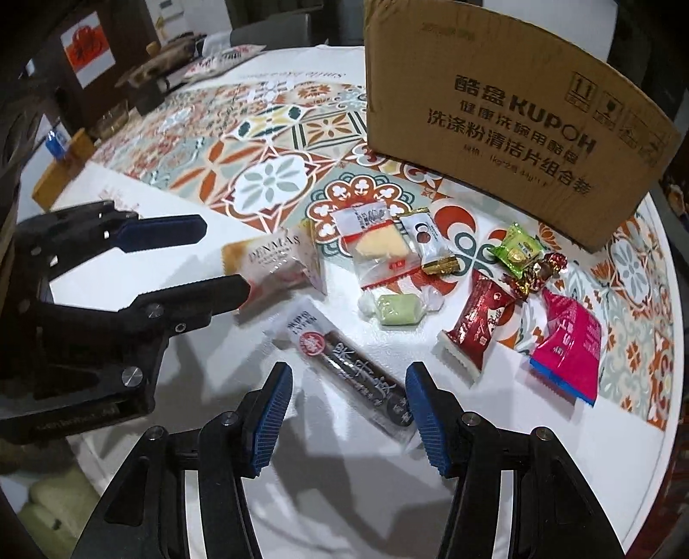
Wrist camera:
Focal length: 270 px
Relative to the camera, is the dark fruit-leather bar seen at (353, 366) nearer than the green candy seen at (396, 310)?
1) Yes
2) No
1)
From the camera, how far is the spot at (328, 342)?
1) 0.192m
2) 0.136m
2)
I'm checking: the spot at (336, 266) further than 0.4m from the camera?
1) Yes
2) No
2)
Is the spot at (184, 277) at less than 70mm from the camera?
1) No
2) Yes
1)
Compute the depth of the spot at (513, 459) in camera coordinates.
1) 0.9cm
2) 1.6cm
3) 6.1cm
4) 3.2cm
3)
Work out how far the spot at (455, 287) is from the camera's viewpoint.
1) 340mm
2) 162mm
2)
